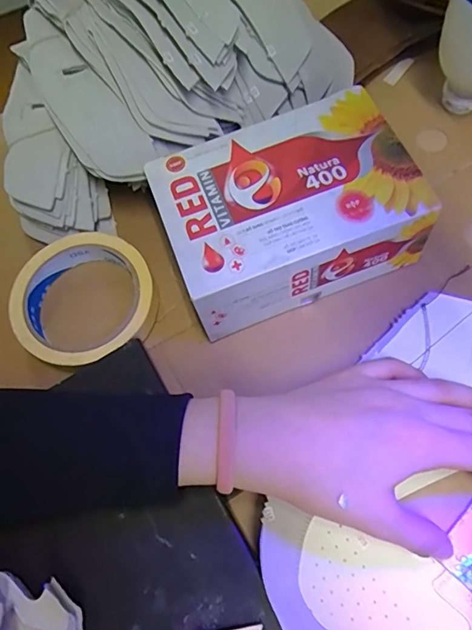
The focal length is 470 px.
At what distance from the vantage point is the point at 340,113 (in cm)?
30.7

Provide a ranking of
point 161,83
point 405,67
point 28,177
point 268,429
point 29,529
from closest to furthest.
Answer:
1. point 268,429
2. point 29,529
3. point 161,83
4. point 28,177
5. point 405,67

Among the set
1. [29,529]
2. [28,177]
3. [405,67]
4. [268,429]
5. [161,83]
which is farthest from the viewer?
[405,67]

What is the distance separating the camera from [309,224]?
0.911 feet

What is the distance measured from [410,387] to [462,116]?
0.797ft

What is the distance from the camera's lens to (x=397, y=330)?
1.015 ft

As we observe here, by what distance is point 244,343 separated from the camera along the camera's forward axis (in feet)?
1.05

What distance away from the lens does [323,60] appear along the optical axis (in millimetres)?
357

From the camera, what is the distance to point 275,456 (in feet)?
0.75

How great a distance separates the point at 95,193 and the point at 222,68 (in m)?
0.13

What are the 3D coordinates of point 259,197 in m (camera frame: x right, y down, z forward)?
(0.015, -0.072, 0.289)

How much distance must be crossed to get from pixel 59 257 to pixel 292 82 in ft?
0.70

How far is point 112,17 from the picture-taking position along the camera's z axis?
1.031 ft

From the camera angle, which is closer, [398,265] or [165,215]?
[165,215]

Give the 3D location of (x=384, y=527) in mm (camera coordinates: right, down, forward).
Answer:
(74, 106, 234)

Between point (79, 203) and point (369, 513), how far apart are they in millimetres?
284

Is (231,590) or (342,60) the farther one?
(342,60)

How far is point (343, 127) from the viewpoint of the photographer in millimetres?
303

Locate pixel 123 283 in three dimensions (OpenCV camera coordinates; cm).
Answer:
(-8.4, -2.4, 35.2)

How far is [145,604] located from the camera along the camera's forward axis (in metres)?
0.25

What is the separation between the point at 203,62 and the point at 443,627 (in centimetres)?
35.4

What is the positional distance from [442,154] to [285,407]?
0.25 meters

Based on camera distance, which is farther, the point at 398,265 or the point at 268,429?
the point at 398,265
